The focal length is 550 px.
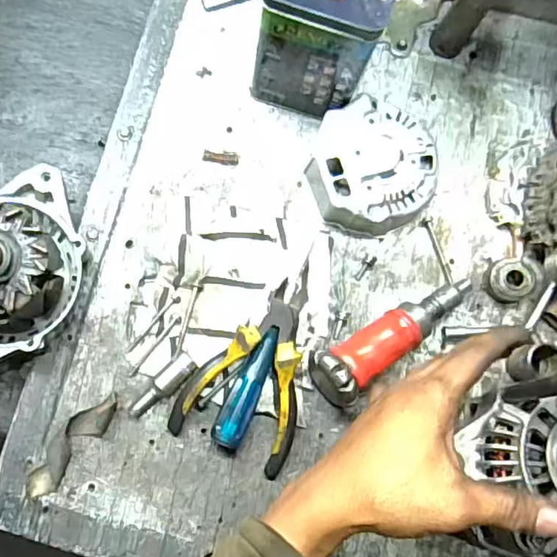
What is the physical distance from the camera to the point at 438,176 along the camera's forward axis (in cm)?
53.0

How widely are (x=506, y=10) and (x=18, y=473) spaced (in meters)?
0.625

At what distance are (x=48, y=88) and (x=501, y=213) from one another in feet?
1.464

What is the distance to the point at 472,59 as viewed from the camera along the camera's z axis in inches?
22.40

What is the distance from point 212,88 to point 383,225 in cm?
20.4

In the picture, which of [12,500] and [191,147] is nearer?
[12,500]

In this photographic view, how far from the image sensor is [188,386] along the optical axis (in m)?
0.435

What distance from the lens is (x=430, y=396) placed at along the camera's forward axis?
1.094 feet

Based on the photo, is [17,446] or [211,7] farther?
[211,7]

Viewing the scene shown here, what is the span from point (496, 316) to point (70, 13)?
0.512 m

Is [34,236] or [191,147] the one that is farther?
[191,147]

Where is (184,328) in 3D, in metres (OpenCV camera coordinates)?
(-0.082, 0.043, 0.456)

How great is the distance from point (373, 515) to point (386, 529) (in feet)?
0.038

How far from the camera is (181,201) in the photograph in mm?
490

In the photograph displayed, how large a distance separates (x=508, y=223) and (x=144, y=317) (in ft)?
1.091

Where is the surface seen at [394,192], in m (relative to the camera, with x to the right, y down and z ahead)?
(0.095, -0.070, 0.488)

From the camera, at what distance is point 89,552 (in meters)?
0.412

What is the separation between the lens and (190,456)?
1.441 feet

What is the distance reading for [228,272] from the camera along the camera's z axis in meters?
0.467

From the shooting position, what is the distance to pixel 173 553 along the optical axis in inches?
16.49

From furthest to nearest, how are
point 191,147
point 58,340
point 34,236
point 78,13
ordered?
1. point 78,13
2. point 191,147
3. point 58,340
4. point 34,236

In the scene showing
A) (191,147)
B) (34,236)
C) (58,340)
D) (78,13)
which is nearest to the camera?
(34,236)

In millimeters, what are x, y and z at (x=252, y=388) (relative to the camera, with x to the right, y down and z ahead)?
(-23, 89, 434)
